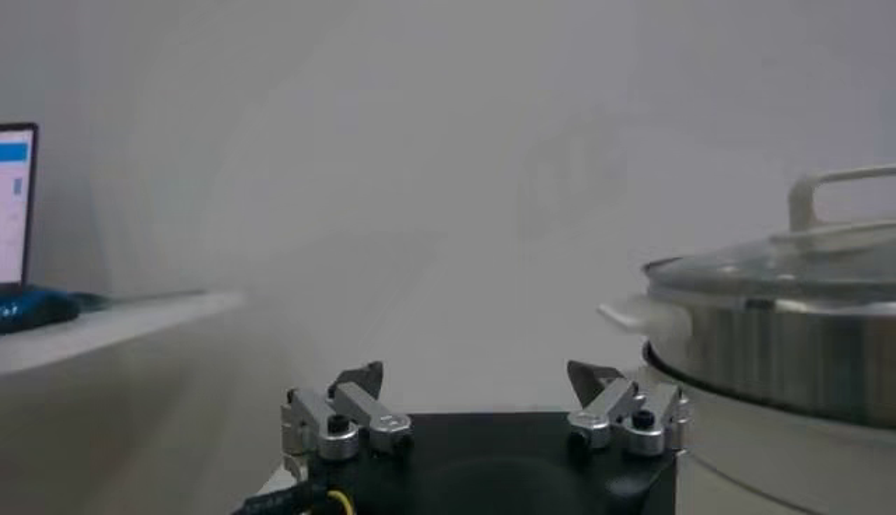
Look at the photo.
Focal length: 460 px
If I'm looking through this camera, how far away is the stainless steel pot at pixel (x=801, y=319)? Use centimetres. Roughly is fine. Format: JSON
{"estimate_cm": 24}
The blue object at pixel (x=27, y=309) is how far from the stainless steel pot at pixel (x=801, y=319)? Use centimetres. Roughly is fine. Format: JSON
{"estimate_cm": 53}
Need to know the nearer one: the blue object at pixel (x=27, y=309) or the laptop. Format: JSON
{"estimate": "blue object"}
